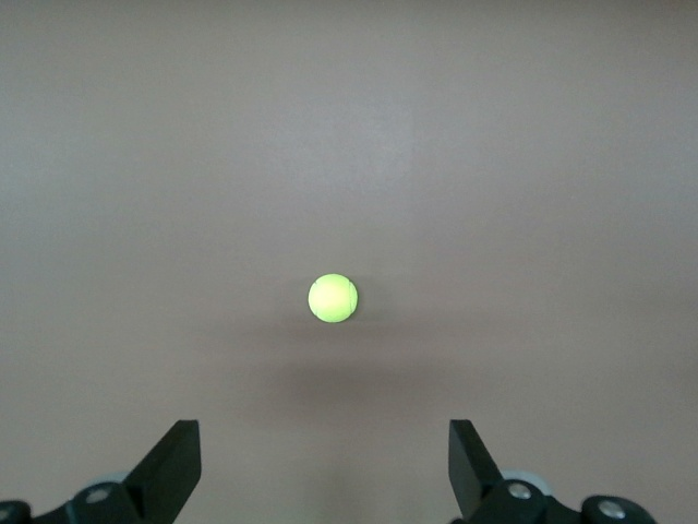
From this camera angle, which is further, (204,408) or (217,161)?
(204,408)

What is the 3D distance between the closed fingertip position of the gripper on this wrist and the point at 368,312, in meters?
0.447

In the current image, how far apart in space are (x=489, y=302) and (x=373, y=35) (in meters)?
0.401

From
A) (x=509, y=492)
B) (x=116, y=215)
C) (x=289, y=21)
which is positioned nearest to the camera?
(x=509, y=492)

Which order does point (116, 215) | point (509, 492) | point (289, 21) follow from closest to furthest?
point (509, 492)
point (289, 21)
point (116, 215)

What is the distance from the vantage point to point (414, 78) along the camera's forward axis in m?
0.572

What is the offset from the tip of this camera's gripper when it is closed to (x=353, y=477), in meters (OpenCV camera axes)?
(0.013, 0.258, 0.475)

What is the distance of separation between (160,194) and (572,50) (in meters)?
0.599

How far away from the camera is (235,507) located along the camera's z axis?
652mm

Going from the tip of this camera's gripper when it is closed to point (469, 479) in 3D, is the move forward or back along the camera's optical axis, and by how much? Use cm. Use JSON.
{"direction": "back", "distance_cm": 4.2}

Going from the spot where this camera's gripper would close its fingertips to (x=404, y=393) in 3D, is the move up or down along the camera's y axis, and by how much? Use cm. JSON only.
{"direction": "down", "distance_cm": 12.4}

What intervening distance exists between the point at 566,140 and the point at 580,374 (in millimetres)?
334

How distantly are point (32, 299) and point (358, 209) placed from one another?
0.504m

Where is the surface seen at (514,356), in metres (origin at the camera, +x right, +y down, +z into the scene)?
(0.234, 0.130, 0.610)

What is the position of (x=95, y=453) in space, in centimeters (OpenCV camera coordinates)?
(-39.8, 29.0, 64.9)

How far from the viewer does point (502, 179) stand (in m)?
0.583

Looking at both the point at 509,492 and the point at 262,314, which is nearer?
the point at 509,492

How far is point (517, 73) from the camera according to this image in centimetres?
56.6

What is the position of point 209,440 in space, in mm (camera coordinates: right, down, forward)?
(-217, 264, 640)

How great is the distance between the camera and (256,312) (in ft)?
2.021

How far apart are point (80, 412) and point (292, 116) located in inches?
21.62

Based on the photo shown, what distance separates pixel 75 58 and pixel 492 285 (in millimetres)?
665

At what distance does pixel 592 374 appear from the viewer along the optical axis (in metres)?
0.609

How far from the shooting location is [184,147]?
1.944 feet

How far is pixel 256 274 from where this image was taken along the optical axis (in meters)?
0.610

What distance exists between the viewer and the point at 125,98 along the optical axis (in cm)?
58.8

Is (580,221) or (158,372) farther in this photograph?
(158,372)
